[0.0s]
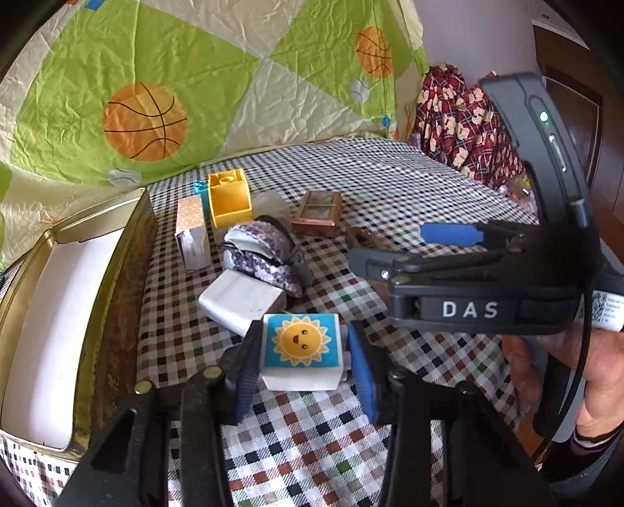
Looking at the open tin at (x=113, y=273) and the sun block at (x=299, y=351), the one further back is the open tin.
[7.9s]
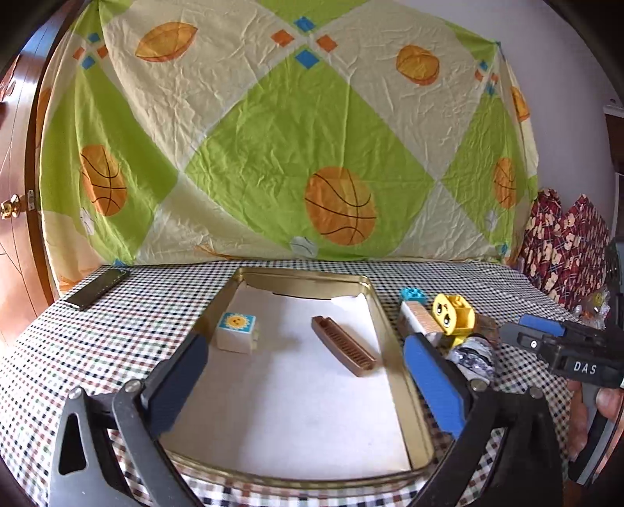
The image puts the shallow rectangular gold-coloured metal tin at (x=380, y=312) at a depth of 10.3 inches.
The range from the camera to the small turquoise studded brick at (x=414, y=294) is 12.8 inches.
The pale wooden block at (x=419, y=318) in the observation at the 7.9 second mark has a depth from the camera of 10.3 inches.
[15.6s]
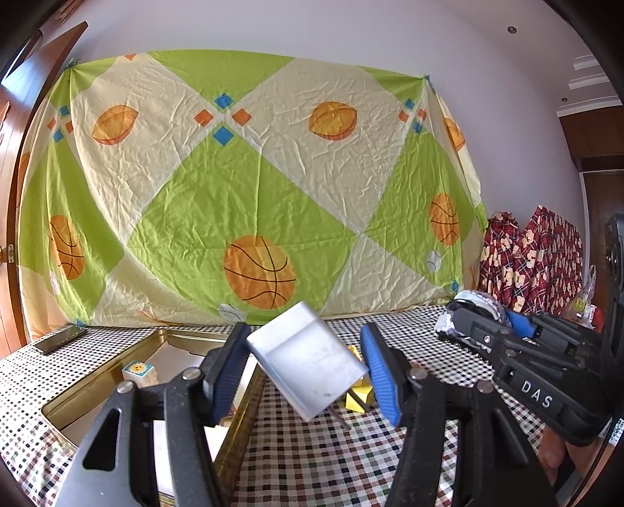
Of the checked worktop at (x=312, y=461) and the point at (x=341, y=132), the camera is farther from the point at (x=341, y=132).
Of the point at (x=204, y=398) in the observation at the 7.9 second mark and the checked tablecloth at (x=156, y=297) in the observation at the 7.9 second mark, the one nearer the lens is the point at (x=204, y=398) in the observation at the 7.9 second mark.
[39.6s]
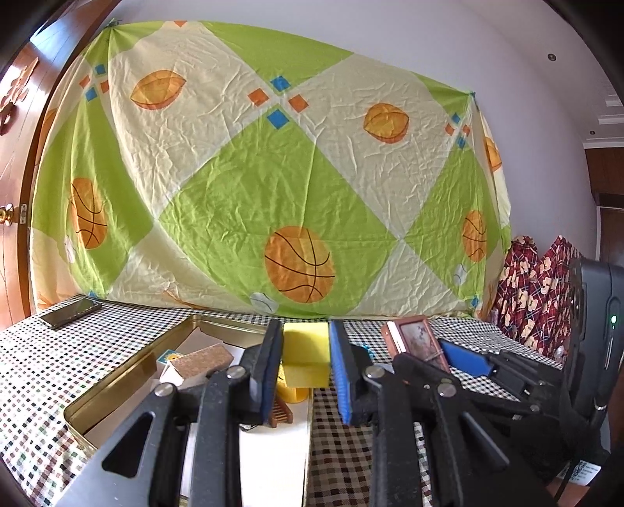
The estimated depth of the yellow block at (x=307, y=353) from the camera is 4.7 inches.
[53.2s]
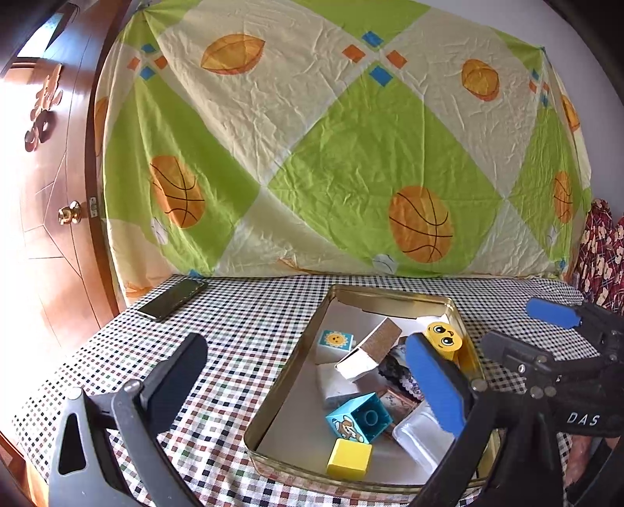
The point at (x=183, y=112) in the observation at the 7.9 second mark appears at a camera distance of 13.0 inches.
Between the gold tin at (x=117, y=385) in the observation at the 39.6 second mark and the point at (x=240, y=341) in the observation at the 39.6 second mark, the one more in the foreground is the gold tin at (x=117, y=385) in the observation at the 39.6 second mark.
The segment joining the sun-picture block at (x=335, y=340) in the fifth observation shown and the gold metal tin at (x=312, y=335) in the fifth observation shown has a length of 1.3 inches.
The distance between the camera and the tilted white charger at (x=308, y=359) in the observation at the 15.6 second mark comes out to 3.8 inches.
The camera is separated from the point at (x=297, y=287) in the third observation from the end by 20.5 inches.
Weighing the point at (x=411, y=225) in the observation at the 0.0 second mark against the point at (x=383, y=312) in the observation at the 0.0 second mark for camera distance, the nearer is the point at (x=383, y=312) in the observation at the 0.0 second mark.
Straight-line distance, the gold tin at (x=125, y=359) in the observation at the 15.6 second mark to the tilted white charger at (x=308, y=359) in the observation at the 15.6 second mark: 11.9 inches.
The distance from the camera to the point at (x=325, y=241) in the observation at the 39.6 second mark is 19.4 inches.
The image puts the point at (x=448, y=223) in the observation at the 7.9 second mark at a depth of 20.2 inches.
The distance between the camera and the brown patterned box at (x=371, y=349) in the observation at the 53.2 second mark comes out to 7.8 inches.
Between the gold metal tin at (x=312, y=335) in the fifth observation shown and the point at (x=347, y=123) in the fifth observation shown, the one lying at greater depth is the point at (x=347, y=123) in the fifth observation shown.
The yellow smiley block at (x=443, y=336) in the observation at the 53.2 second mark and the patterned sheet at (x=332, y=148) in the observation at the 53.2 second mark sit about 14.0 inches from each other.
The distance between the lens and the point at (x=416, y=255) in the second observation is 21.2 inches.
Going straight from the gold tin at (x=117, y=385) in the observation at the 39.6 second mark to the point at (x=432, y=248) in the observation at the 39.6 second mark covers 26.7 inches.
